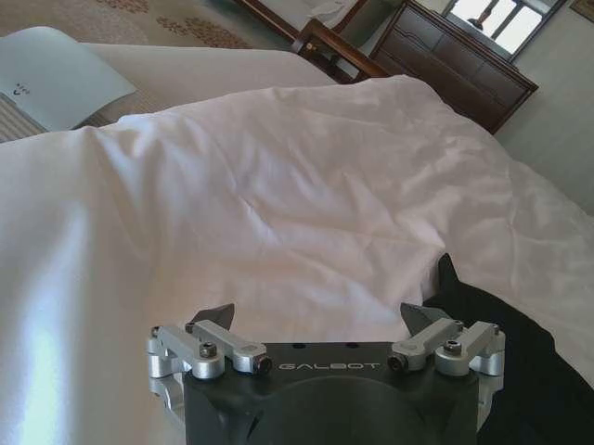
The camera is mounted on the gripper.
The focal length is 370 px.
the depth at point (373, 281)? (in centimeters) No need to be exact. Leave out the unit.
35
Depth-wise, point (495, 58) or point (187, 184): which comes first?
point (187, 184)
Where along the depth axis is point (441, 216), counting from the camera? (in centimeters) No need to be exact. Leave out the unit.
53
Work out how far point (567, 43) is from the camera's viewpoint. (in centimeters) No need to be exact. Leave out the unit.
263
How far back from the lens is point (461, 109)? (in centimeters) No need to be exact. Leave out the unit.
268
